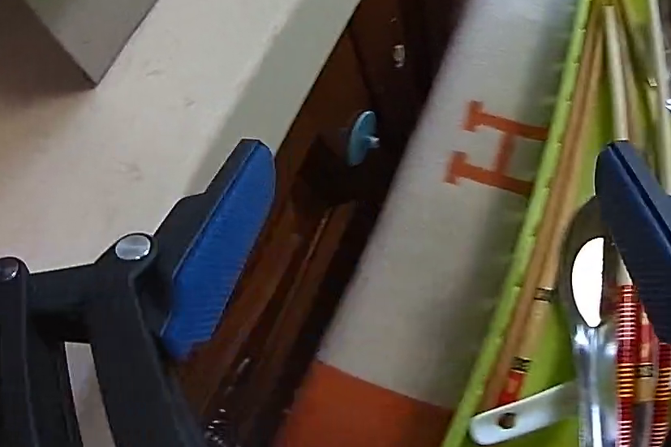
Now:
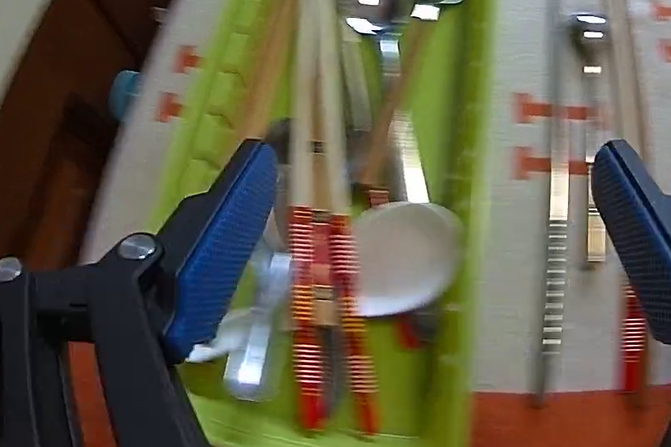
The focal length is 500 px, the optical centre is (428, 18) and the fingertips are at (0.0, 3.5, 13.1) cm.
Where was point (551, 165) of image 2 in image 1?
out of view
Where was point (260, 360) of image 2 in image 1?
[592, 439]
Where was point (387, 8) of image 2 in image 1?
out of view
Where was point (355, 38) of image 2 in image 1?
[668, 116]
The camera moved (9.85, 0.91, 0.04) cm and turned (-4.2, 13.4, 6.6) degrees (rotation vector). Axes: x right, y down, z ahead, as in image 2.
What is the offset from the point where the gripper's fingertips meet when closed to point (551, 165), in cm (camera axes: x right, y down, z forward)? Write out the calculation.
In image 1: out of view, so can't triangulate
Estimated depth ~ 22.1 cm
Right of the camera ~ 5.7 cm
Down from the camera ~ 6.9 cm
From the fingertips = (right, down, depth) - fingertips = (5.7, 6.9, 22.1) - (0.0, 3.5, 13.1) = (5.7, 3.4, 9.0) cm
If I closed now, would that point be between the fingertips? no
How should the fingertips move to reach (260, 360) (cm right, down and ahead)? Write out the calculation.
In image 1: (592, 439)
Lens distortion: too large to triangulate
Estimated depth ~ 14.4 cm
Right of the camera ~ -6.2 cm
Down from the camera ~ 12.6 cm
From the fingertips = (right, down, depth) - fingertips = (-6.2, 12.6, 14.4) - (0.0, 3.5, 13.1) = (-6.2, 9.1, 1.3) cm
If I closed now, would that point be between the fingertips? no
